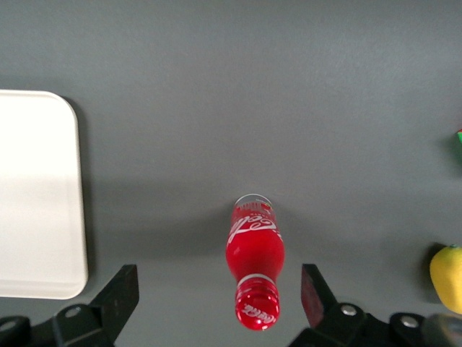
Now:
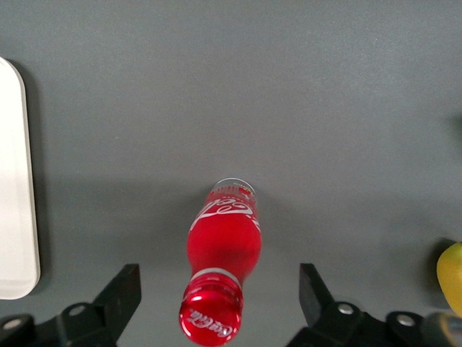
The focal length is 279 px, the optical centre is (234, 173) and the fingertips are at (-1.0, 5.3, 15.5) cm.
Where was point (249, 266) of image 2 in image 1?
[277, 270]
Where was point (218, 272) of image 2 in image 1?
[260, 276]
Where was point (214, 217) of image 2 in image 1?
[248, 232]
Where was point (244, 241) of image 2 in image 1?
[274, 252]
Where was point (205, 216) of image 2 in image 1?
[241, 232]
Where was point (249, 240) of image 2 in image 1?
[277, 250]
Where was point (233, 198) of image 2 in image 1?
[259, 215]
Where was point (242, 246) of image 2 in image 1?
[273, 256]
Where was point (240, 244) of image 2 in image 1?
[272, 254]
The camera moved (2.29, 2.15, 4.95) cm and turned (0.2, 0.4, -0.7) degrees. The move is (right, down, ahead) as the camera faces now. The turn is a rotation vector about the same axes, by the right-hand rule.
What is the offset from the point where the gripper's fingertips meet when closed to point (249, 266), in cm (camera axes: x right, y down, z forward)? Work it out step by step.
Same point in image 1: (277, 270)
Lens distortion: small
With the camera's turn undone = (277, 270) rotated by (-0.2, -0.4, 0.7) degrees = (274, 271)
Parallax in x = 274 - 249 = 25 px
Pixels from centre = 274 - 234 = 40 px
Depth = (focal length * move right - pixels from centre * move ahead) / parallax = (279 * 2.29 - 40 * 4.95) / 25 = (638.91 - 198) / 25 = 440.91 / 25 = 17.6 cm
Right of the camera = (x - centre x) * depth / focal length = (249 - 234) * 17.6 / 279 = 0.9 cm
Down from the camera = (y - centre y) * depth / focal length = (266 - 173) * 17.6 / 279 = 5.9 cm
From the fingertips = (right, down, depth) - fingertips = (0.9, 5.9, 17.6) - (-1.0, 5.3, 15.5) = (1.9, 0.6, 2.1) cm
Would the fingertips close on that exact spot? no
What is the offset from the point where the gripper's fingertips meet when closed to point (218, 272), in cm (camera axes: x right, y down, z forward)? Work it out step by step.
Same point in image 1: (260, 276)
Lens distortion: small
With the camera's turn undone = (260, 276) rotated by (-0.2, -0.4, 0.7) degrees = (257, 277)
Parallax in x = 257 - 218 = 39 px
Pixels from centre = 257 - 234 = 23 px
Depth = (focal length * move right - pixels from centre * move ahead) / parallax = (279 * 2.29 - 23 * 4.95) / 39 = (638.91 - 113.85) / 39 = 525.06 / 39 = 13.5 cm
Right of the camera = (x - centre x) * depth / focal length = (218 - 234) * 13.5 / 279 = -0.8 cm
Down from the camera = (y - centre y) * depth / focal length = (272 - 173) * 13.5 / 279 = 4.8 cm
From the fingertips = (right, down, depth) - fingertips = (-0.8, 4.8, 13.5) - (-1.0, 5.3, 15.5) = (0.2, -0.5, -2.0) cm
Would the fingertips close on that exact spot? yes
